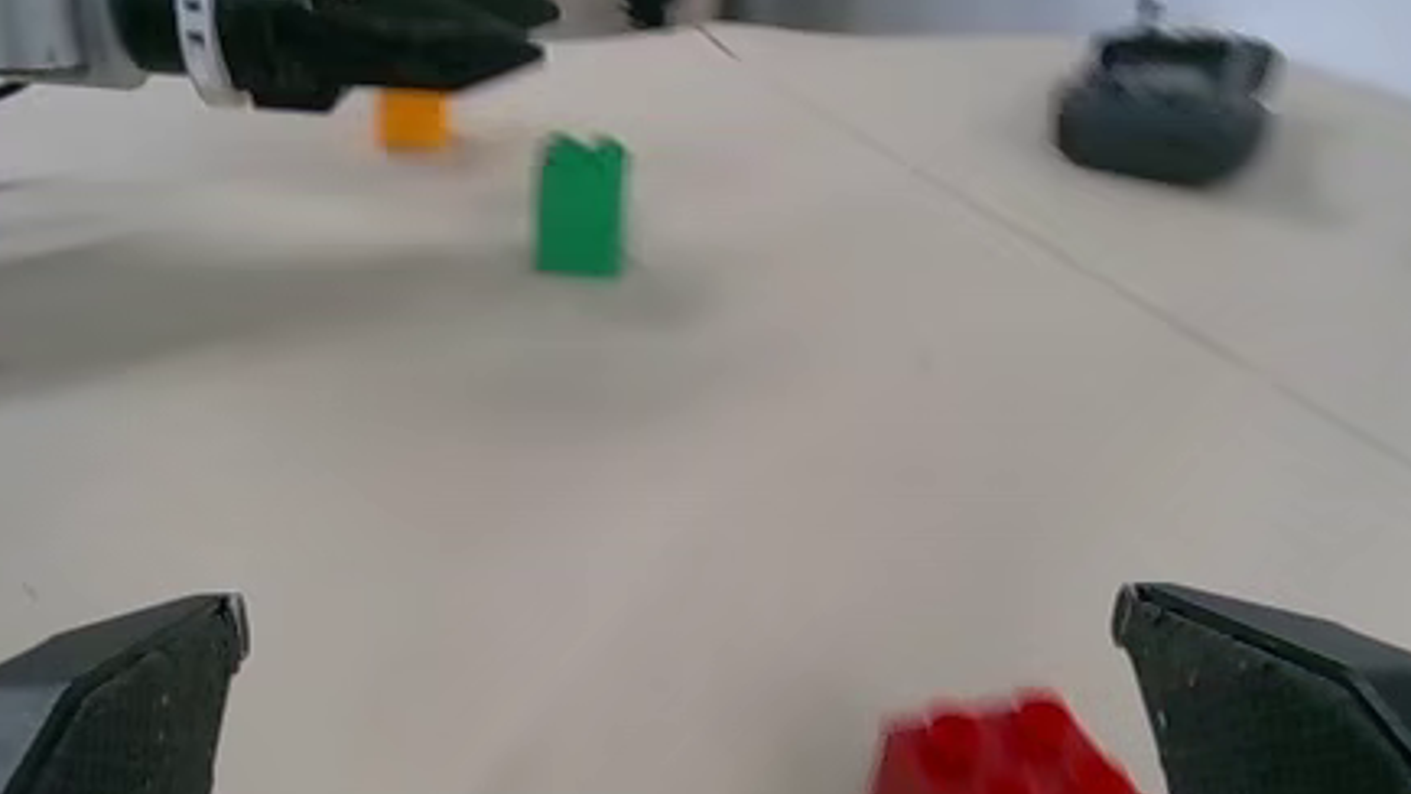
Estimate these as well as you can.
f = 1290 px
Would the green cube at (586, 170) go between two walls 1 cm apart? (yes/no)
no

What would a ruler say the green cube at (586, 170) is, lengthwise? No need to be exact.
4 cm

